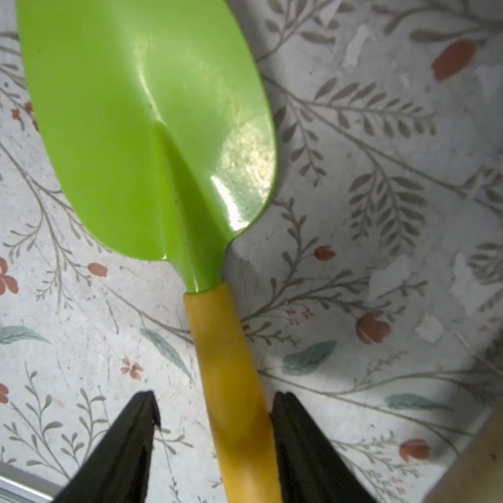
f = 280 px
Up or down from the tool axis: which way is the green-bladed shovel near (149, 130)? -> Up.
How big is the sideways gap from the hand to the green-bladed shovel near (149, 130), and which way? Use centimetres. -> 2.3cm to the left.
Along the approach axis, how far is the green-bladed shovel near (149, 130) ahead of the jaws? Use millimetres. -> 36mm.
